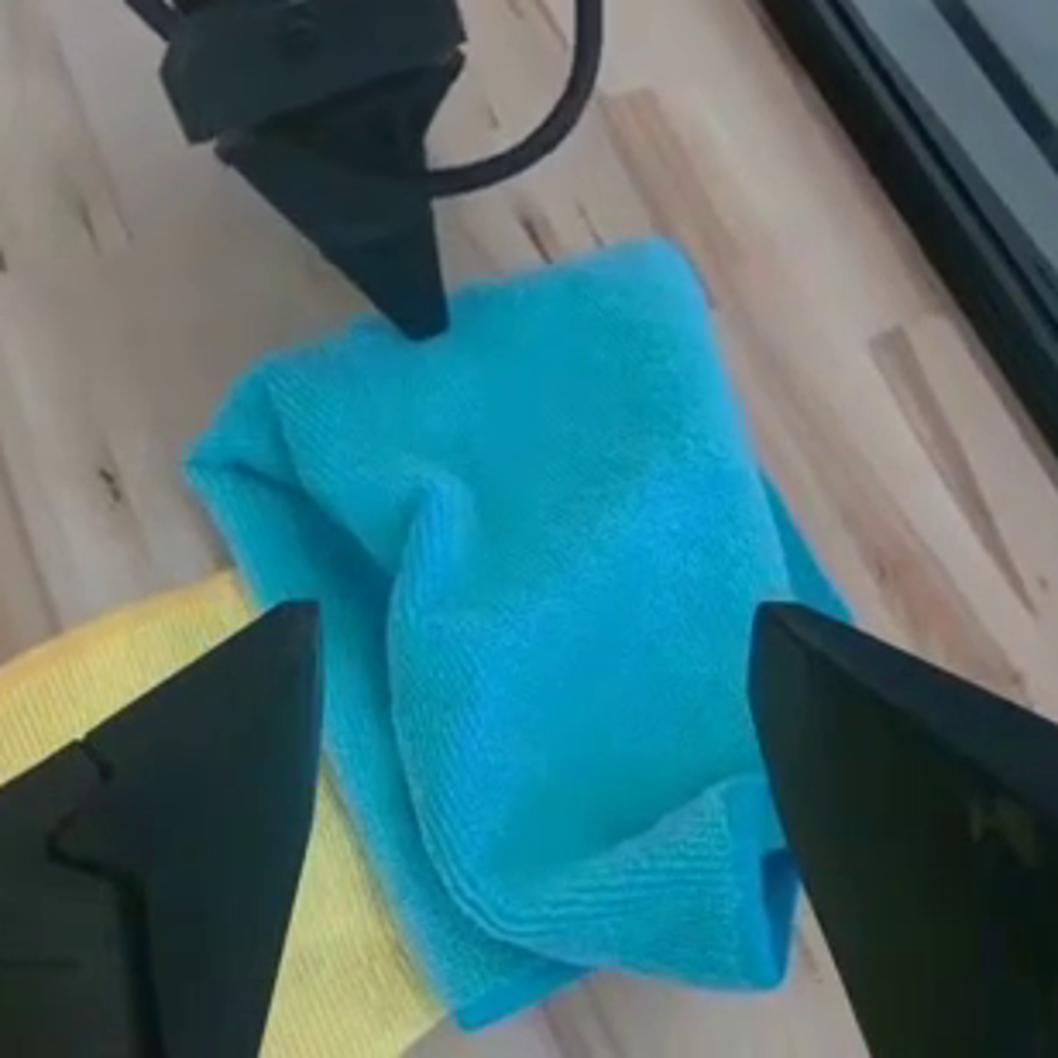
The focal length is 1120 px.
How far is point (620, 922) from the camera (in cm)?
22.8
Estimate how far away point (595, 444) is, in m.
0.287
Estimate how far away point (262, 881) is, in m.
0.082
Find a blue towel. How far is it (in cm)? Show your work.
Pixel: (486, 482)
Edge pixels: (427, 345), (714, 984)
Span in the image = √((714 − 427)² + (984 − 345)²) = 700 px
True span ≈ 16.8 cm
Depth = focal length × true span / span in the image = 1120 × 16.8 / 700 = 26.9 cm
